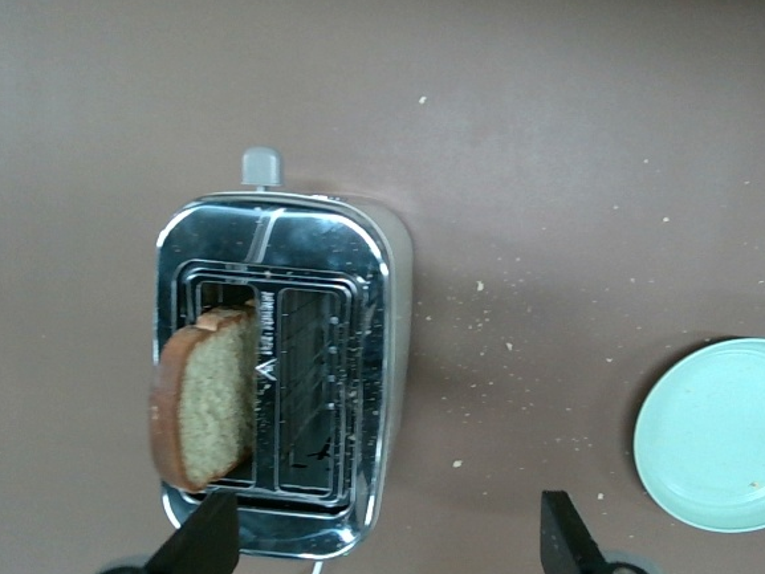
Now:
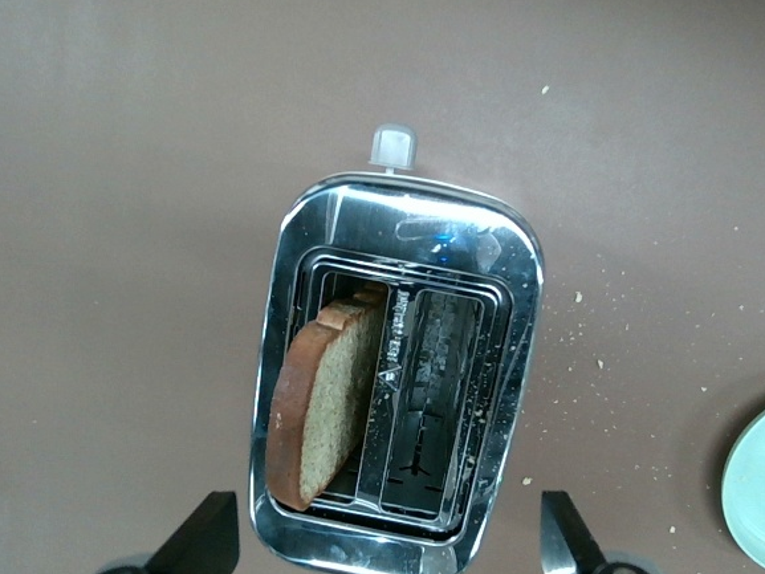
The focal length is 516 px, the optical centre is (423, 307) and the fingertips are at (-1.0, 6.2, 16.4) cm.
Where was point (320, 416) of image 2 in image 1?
[200, 407]
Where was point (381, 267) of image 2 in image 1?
[246, 272]
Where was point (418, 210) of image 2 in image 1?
[268, 219]
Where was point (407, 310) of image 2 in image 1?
[275, 308]
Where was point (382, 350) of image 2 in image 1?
[257, 346]
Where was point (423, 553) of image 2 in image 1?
[321, 526]
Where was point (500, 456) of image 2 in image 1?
[375, 431]
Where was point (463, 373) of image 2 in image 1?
[330, 359]
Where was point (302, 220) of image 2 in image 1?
[174, 239]
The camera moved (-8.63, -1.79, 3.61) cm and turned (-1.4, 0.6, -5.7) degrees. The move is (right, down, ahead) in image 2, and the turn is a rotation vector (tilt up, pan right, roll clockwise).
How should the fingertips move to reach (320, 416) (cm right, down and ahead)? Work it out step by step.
Match in image 1: (200, 407)
Lens distortion: small
Without the rotation = (200, 407) rotated by (1.4, -0.6, 5.7) degrees = (186, 372)
Parallax in x = 186 - 320 = -134 px
Pixels from centre = 186 - 423 = -237 px
Depth = (focal length * move right - pixels from centre * move ahead) / parallax = (516 * (-8.63) - (-237) * 3.61) / (-134) = (-4453.08 - (-855.57)) / (-134) = -3597.51 / (-134) = 26.8 cm
Right of the camera = (x - centre x) * depth / focal length = (320 - 423) * 26.8 / 516 = -5.3 cm
Down from the camera = (y - centre y) * depth / focal length = (416 - 307) * 26.8 / 516 = 5.7 cm
From the fingertips = (right, down, depth) - fingertips = (-5.3, 5.7, 26.8) - (-1.0, 6.2, 16.4) = (-4.3, -0.5, 10.4) cm
Between the fingers? no
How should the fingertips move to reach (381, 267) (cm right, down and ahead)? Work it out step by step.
Match in image 1: (246, 272)
Lens distortion: small
Without the rotation = (246, 272) rotated by (1.4, -0.6, 5.7) degrees = (245, 241)
Parallax in x = 245 - 381 = -136 px
Pixels from centre = 245 - 423 = -178 px
Depth = (focal length * move right - pixels from centre * move ahead) / parallax = (516 * (-8.63) - (-178) * 3.61) / (-136) = (-4453.08 - (-642.58)) / (-136) = -3810.5 / (-136) = 28.0 cm
Right of the camera = (x - centre x) * depth / focal length = (381 - 423) * 28.0 / 516 = -2.3 cm
Down from the camera = (y - centre y) * depth / focal length = (267 - 307) * 28.0 / 516 = -2.2 cm
From the fingertips = (right, down, depth) - fingertips = (-2.3, -2.2, 28.0) - (-1.0, 6.2, 16.4) = (-1.3, -8.4, 11.6) cm
Between the fingers? no
